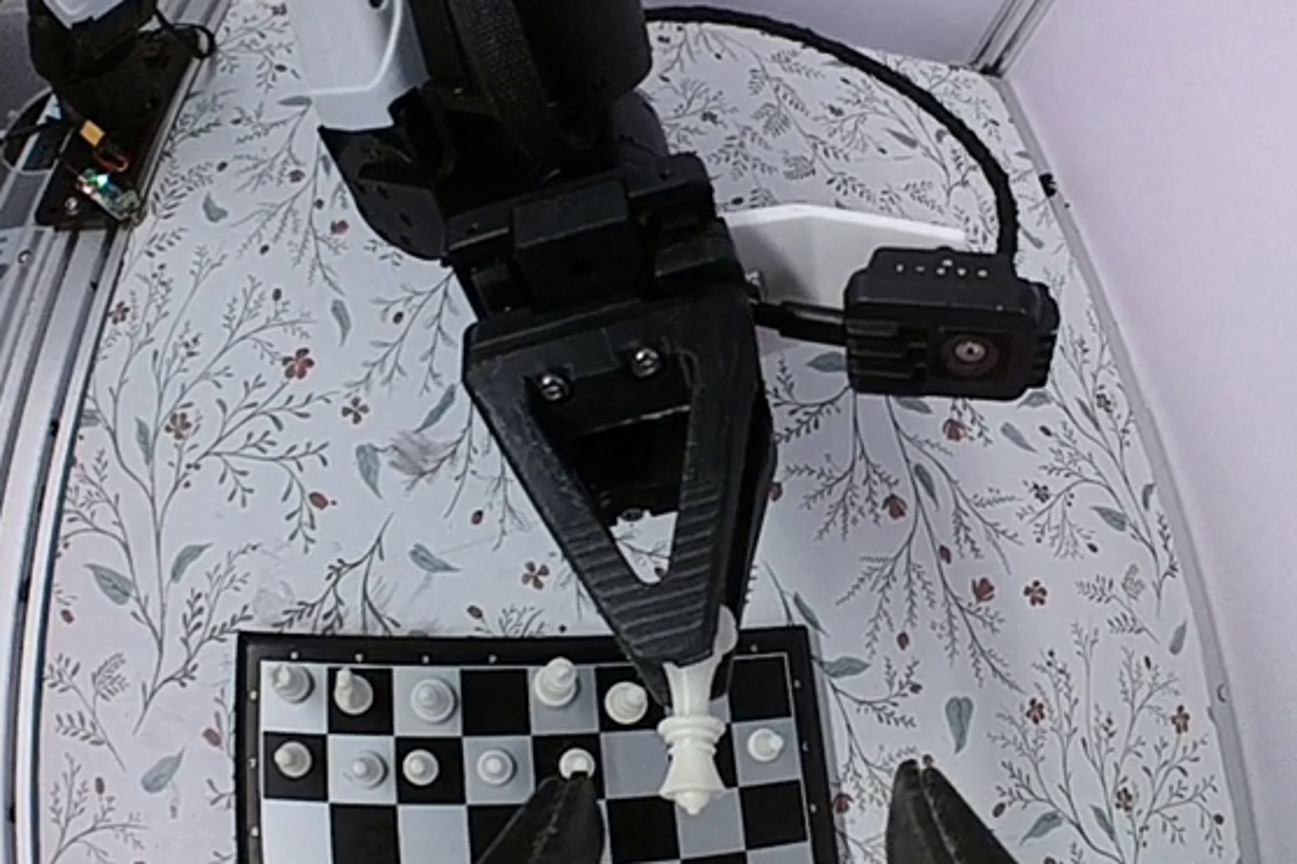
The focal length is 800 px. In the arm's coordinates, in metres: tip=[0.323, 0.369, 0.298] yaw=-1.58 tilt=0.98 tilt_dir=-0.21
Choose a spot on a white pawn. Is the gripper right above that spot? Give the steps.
White pawn: at (557, 685)
Where the gripper would land: (671, 807)
Offset right in the image: about -0.008 m
Offset up in the image: about 0.051 m
Image right, in the arm's axes = (cos(yaw), sin(yaw)) = (cos(-1.58), sin(-1.58)) = (-0.009, -1.000)
Image up, in the arm's axes = (-sin(yaw), cos(yaw)) = (1.000, -0.009)
Move = offset right * image right + offset up * image up = -0.008 * (-0.009, -1.000) + 0.051 * (1.000, -0.009) = (0.051, 0.008) m
Goal = tip + move = (0.323, 0.369) + (0.051, 0.008) = (0.374, 0.377) m
Length of the move = sqrt(0.051^2 + 0.008^2) = 0.052 m
Lined up (within 0.02 m)? 0.052 >= 0.02, so no
